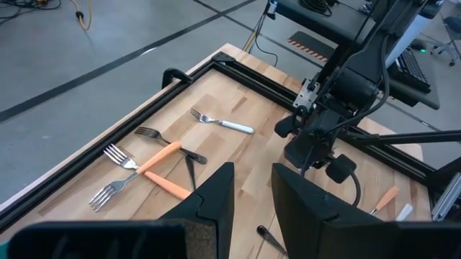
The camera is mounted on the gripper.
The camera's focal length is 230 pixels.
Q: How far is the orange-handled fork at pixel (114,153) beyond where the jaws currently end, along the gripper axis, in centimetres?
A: It's 32.8 centimetres.
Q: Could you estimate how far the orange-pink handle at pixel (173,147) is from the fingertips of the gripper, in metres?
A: 0.417 metres.
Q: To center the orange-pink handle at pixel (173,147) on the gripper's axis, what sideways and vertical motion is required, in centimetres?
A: The gripper should go 13.8 centimetres left and 14.7 centimetres down.
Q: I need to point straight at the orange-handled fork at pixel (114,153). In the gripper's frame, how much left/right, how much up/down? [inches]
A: Move 9.8 inches left and 5.7 inches down.
